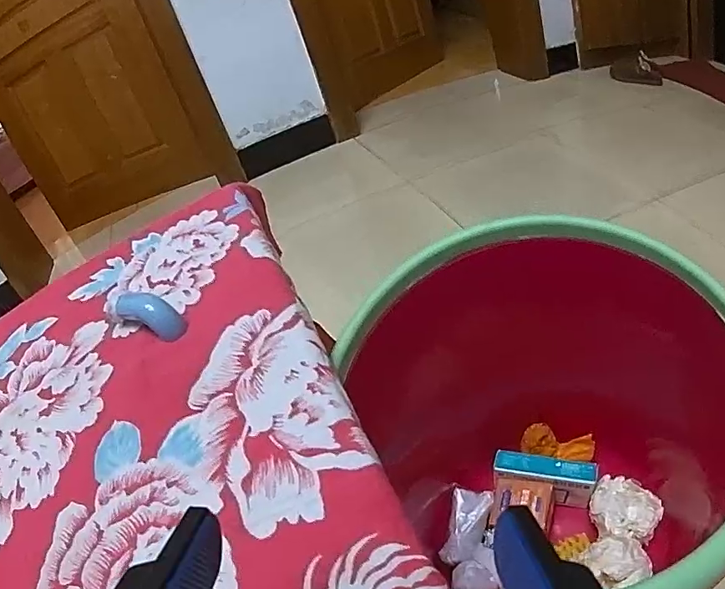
<question>Need the closer of the point at 279,79 and the point at 502,331 to the camera.
A) the point at 502,331
B) the point at 279,79</question>
<answer>A</answer>
<question>Can you estimate how far the point at 704,168 is from the point at 462,518?
A) 5.76 meters
B) 0.69 meters
C) 1.40 meters
D) 2.84 meters</question>
<answer>C</answer>
<question>Of the point at 121,159 and the point at 462,518, which one is farther from the camera?
A) the point at 462,518
B) the point at 121,159</question>
<answer>B</answer>
<question>Is the point at 485,131 nearer the camera than the point at 704,168, or is it the reverse?
A) the point at 485,131
B) the point at 704,168</question>
<answer>B</answer>
<question>Tell me the distance from the viewpoint to the point at 683,185.
A) 1.21 meters
B) 2.49 meters
C) 5.14 meters</question>
<answer>A</answer>
<question>What is the true 3D distance from the point at 485,131 to the point at 683,185?
A) 1.11 meters
B) 1.77 meters
C) 0.69 meters</question>
<answer>C</answer>
